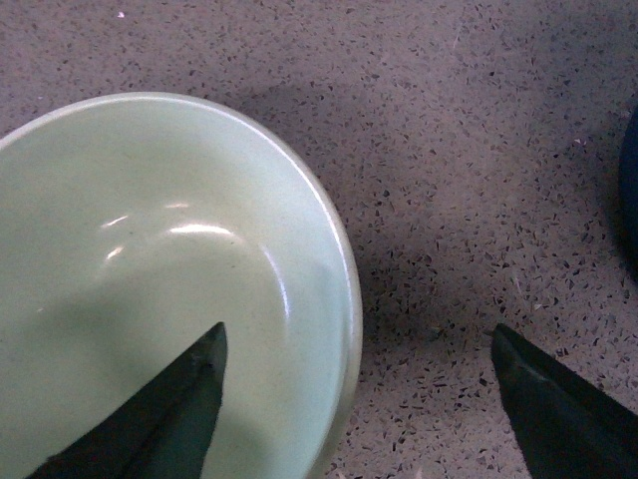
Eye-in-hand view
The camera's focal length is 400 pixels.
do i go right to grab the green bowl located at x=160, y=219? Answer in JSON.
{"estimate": false}
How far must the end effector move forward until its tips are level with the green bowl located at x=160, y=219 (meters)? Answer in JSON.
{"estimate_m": 0.055}
